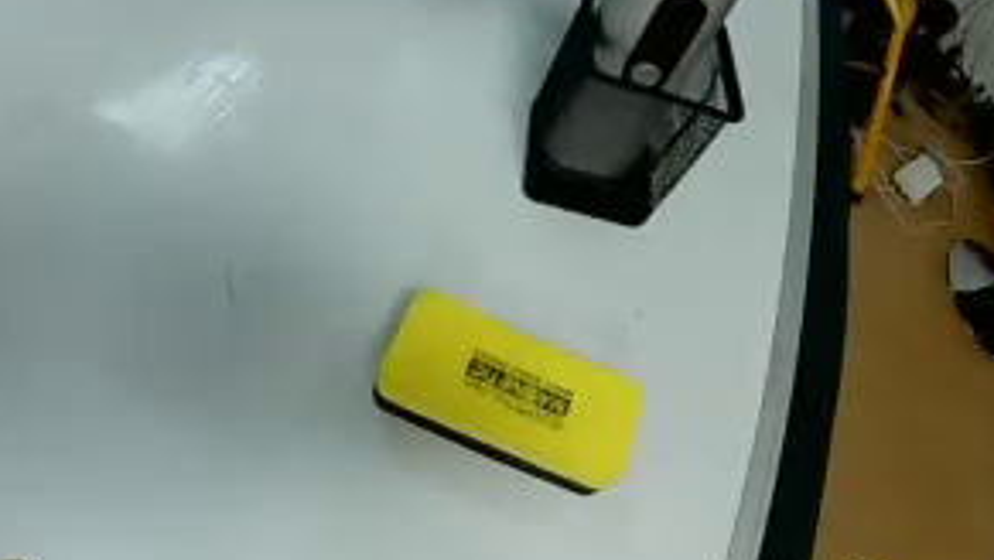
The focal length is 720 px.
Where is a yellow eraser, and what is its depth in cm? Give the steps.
Location: (514, 397)
Endpoints: (394, 342), (634, 450)
Apparent span = sqrt((634 - 394)^2 + (450 - 342)^2) = 263 px
Physical span ≈ 11.0 cm
Distance = focal length * physical span / apparent span = 720 * 11.0 / 263 = 30.1 cm
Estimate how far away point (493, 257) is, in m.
0.35
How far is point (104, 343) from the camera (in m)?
0.29
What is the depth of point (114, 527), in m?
0.25
